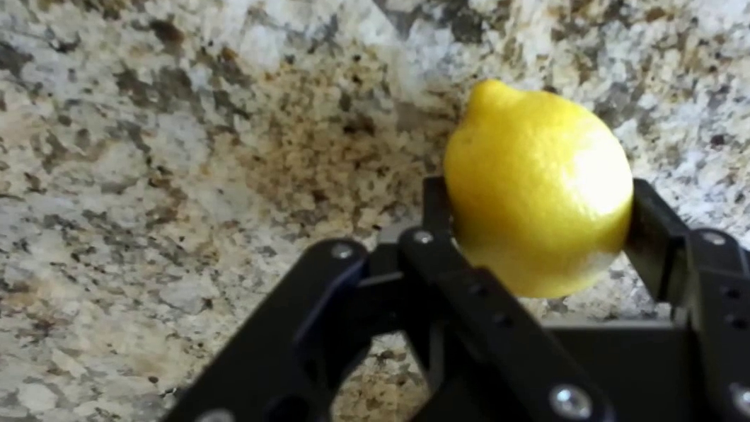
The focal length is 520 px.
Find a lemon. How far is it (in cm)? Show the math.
Pixel: (538, 168)
Edge pixels: (444, 173), (629, 217)
Span in the image = √((629 − 444)² + (217 − 173)²) = 190 px
True span ≈ 5.4 cm
Distance from the camera = focal length × true span / span in the image = 520 × 5.4 / 190 = 14.8 cm
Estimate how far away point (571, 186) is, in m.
0.14
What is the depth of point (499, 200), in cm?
14.0
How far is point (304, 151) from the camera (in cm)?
18.2
